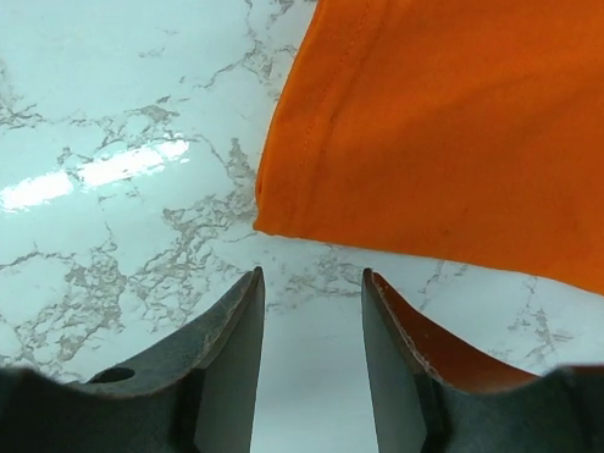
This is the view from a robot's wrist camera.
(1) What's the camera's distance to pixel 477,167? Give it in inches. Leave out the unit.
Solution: 6.8
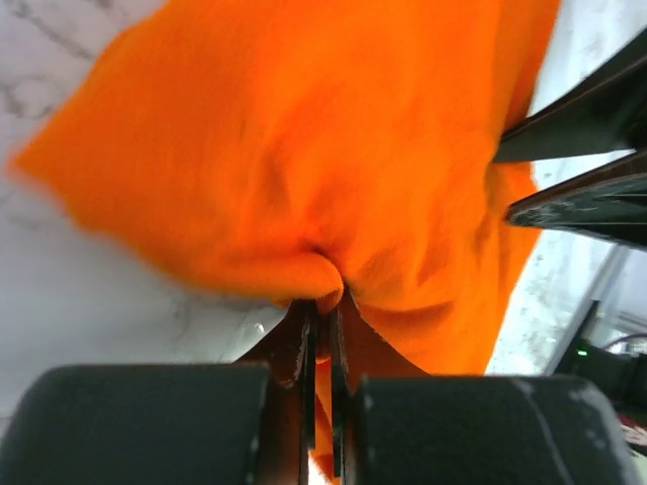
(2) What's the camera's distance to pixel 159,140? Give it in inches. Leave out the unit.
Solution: 3.8
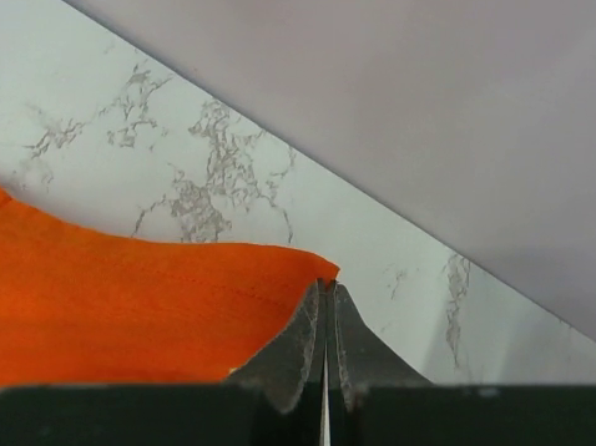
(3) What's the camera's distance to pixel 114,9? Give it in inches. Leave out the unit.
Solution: 9.1
